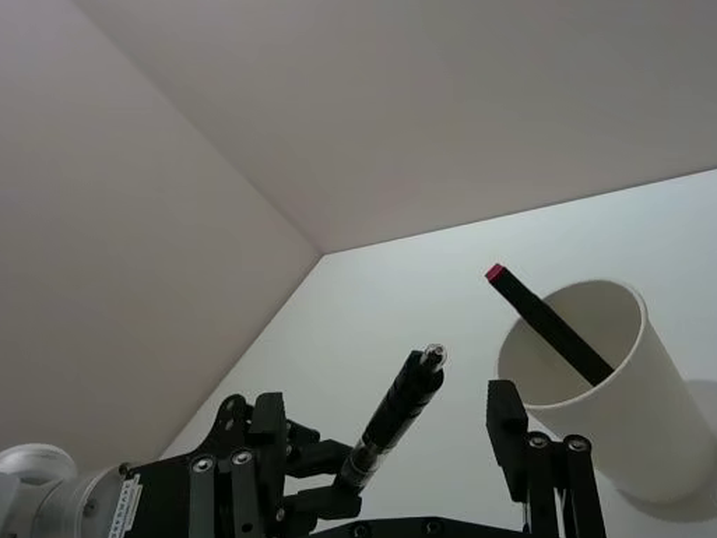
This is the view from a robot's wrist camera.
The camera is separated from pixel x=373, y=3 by 56.0 centimetres.
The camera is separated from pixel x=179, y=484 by 27.9 centimetres.
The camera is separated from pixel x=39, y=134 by 80.7 centimetres.
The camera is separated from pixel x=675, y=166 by 50.6 centimetres.
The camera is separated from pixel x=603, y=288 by 30.8 centimetres.
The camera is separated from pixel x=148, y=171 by 89.4 centimetres.
